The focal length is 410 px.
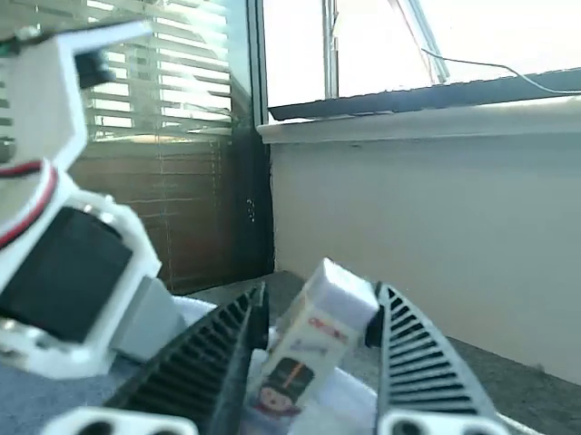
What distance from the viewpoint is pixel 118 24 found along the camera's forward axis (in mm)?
133

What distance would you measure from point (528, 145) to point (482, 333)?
0.696 ft

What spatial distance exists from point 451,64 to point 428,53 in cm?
6.0

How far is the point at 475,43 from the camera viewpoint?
85.5cm

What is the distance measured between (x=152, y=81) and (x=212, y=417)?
0.626 m

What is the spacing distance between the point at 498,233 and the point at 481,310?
0.092 m

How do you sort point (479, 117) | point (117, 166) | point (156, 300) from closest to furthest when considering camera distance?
point (156, 300) → point (479, 117) → point (117, 166)

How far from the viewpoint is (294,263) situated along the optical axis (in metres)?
0.714

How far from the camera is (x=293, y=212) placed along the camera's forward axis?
0.692 m

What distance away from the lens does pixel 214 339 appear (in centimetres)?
10.2

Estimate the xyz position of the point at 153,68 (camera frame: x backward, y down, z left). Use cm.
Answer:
(-61.7, -22.5, 22.0)

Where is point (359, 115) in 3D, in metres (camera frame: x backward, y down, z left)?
(-0.512, -0.128, -0.074)

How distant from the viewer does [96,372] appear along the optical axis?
11.3 centimetres

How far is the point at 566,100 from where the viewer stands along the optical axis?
0.339 m

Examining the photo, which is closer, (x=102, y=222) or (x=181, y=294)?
(x=102, y=222)

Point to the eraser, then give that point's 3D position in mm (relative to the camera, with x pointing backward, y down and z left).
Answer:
[313,349], at (-113, 36, -4)

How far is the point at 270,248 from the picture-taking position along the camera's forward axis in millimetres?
757

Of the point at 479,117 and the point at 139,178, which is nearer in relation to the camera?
the point at 479,117
